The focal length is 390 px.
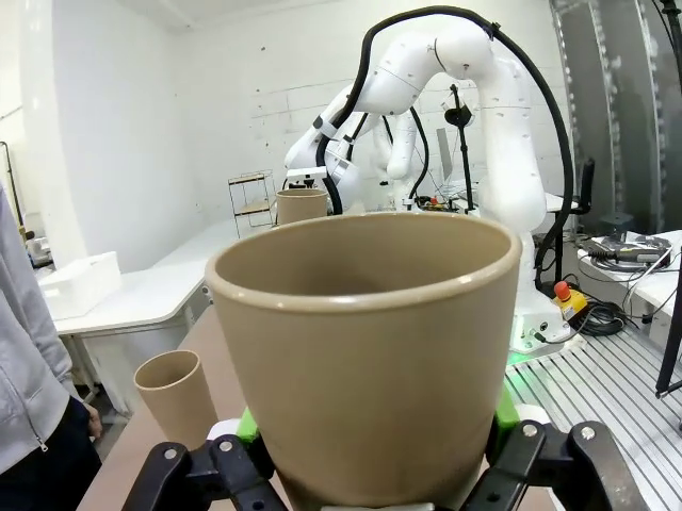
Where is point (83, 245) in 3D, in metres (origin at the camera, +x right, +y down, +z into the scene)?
(-1.298, -0.092, 1.637)

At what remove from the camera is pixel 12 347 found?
45.2 centimetres

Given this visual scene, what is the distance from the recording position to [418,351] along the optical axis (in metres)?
0.065

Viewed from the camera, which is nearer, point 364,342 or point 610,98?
point 364,342

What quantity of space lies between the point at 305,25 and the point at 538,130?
2499 mm

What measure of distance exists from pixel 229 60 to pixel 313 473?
147.24 inches

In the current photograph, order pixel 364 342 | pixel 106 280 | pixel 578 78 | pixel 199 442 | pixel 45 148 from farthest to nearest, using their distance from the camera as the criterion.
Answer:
pixel 578 78, pixel 45 148, pixel 106 280, pixel 199 442, pixel 364 342

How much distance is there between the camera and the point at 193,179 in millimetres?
3333

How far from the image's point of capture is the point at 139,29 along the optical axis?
2.263 meters

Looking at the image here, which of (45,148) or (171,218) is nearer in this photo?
(45,148)

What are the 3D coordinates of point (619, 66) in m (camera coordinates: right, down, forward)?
(2.342, -1.670, 2.361)

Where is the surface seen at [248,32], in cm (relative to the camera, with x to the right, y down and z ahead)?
(-86.6, -213.1, 305.3)

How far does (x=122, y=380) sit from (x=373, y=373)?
2.294 meters

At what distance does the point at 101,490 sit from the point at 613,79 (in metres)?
3.943

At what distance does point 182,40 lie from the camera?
117.92 inches

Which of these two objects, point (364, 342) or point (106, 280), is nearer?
point (364, 342)

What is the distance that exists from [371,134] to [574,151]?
2414mm

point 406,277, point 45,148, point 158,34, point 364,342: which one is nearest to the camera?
point 364,342

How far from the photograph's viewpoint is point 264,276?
117 mm

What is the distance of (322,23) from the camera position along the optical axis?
309.2cm

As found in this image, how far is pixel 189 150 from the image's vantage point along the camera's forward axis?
10.860ft

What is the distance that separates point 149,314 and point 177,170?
2.264 m

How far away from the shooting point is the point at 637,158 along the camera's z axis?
250.9 centimetres
